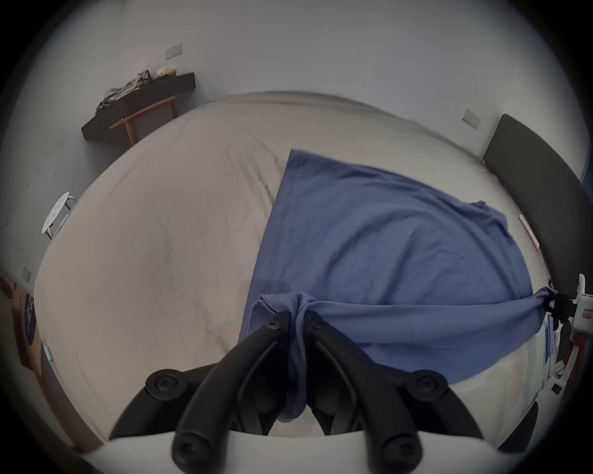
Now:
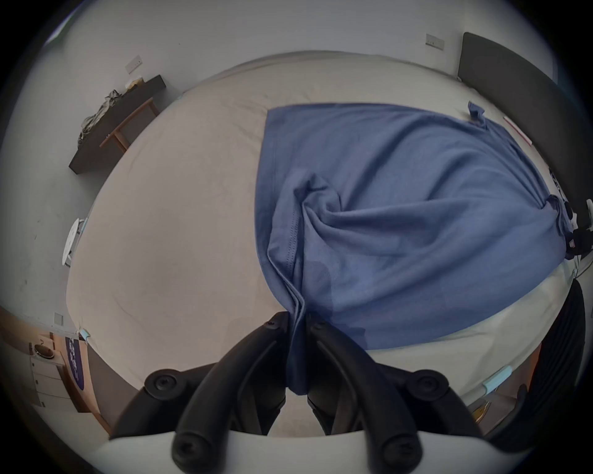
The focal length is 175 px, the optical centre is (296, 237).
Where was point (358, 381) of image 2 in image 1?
on the gripper
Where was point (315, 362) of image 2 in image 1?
on the gripper
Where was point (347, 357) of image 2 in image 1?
on the gripper
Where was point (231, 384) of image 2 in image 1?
on the gripper
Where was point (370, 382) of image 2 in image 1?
on the gripper
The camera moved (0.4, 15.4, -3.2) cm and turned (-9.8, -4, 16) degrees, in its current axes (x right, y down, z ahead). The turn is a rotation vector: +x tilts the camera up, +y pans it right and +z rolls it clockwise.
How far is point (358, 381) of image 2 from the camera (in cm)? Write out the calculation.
In image 1: it moves with the camera, so can't triangulate
Depth by eye ≈ 4.6 cm
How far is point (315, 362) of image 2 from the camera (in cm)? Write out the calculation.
In image 1: it moves with the camera, so can't triangulate
Depth by eye ≈ 7.5 cm
